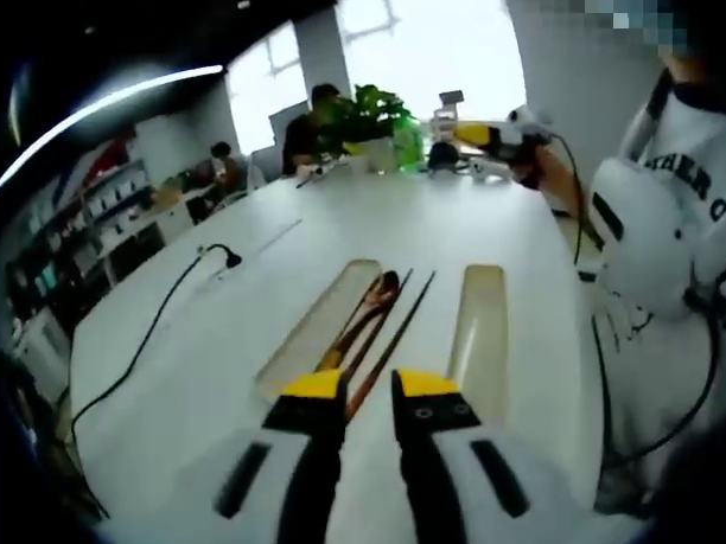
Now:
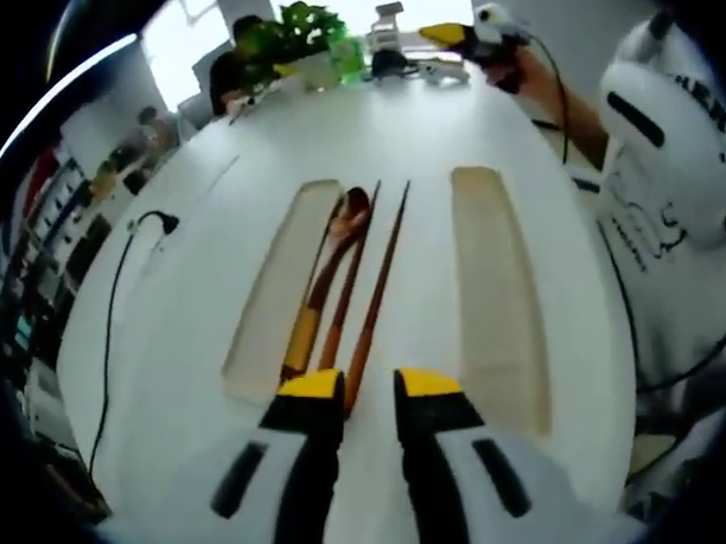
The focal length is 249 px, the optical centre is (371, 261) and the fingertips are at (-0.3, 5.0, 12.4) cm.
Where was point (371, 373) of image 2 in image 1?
[369, 402]
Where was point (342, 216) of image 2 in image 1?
[376, 291]
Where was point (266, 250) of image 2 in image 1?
[312, 302]
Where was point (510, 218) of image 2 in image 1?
[503, 311]
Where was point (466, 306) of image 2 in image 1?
[452, 372]
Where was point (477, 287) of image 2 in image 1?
[463, 360]
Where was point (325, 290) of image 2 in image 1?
[351, 341]
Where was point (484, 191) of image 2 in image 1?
[490, 287]
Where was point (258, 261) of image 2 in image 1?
[304, 308]
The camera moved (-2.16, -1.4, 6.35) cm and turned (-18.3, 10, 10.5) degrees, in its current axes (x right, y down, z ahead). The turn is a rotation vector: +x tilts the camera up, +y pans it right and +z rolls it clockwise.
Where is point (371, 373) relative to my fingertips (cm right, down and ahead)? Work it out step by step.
Same point in image 1: (369, 402)
Lens distortion: too large to triangulate
Estimated depth ≈ 15.0 cm
Right of the camera ≈ 0.0 cm
Down from the camera ≈ 7.3 cm
Offset = (right, down, depth) − fingertips = (0.0, 7.3, 15.0) − (-0.3, 5.0, 12.4) = (0.3, 2.3, 2.6) cm
Between the fingers? no
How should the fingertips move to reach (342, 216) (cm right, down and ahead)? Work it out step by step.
Same point in image 1: (376, 291)
Lens distortion: too large to triangulate
Estimated depth ≈ 23.0 cm
Right of the camera ≈ -2.8 cm
Down from the camera ≈ -4.3 cm
Offset = (right, down, depth) − fingertips = (-2.8, -4.3, 23.0) − (-0.3, 5.0, 12.4) = (-2.5, -9.3, 10.6) cm
Between the fingers? no
